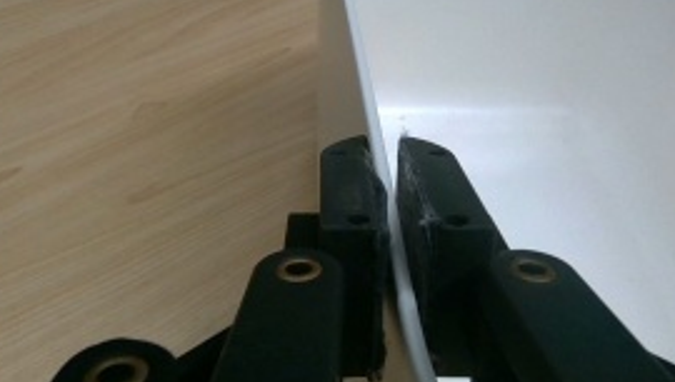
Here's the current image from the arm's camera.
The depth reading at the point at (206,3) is 39 cm.
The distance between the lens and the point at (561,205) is 27 cm.
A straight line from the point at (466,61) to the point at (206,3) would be 20 cm long.
